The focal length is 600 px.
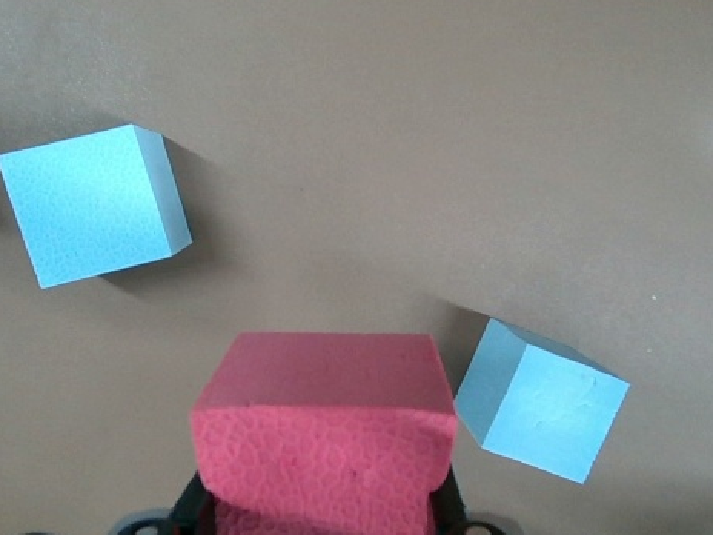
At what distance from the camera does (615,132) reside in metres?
0.34

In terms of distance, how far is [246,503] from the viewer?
131 mm

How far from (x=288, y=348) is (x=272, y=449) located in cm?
3.4

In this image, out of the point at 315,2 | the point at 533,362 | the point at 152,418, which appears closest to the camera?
the point at 533,362

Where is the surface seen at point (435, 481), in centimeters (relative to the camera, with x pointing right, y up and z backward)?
(1.8, -4.9, -13.5)

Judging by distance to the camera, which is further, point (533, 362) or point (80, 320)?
point (80, 320)

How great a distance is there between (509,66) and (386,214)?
10.7 centimetres

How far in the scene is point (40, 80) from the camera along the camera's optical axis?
1.014 feet

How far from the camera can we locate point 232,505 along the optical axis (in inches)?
5.19

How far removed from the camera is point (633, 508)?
0.38 metres

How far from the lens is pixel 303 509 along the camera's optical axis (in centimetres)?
13.1

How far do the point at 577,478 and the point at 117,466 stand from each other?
0.836 ft

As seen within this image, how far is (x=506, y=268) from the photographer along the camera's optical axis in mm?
348

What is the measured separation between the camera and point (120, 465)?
340mm

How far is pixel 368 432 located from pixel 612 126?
285 millimetres

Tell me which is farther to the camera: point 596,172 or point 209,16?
point 596,172

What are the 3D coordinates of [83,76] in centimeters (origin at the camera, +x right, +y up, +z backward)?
(-14.1, 9.9, -31.1)

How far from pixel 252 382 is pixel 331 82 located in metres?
0.23

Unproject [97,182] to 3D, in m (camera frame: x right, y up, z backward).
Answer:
(-0.113, 0.037, -0.261)

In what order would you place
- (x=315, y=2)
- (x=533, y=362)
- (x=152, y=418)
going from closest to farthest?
(x=533, y=362) → (x=315, y=2) → (x=152, y=418)

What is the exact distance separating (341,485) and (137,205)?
0.589 ft

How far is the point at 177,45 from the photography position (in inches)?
12.33

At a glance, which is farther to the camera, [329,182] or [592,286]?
[592,286]
